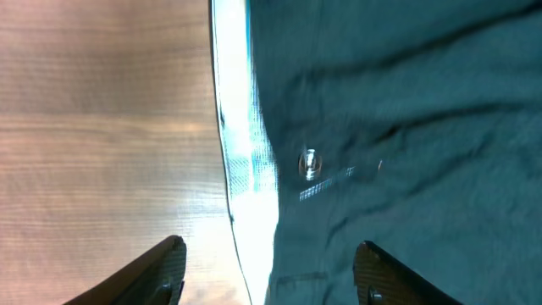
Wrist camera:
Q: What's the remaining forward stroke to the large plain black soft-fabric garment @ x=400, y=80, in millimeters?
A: About 112 mm, forward only.
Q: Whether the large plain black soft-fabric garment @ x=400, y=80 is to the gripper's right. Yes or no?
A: Yes.
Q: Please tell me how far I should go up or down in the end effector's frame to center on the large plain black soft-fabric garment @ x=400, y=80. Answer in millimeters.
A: You'd move 36 mm up.
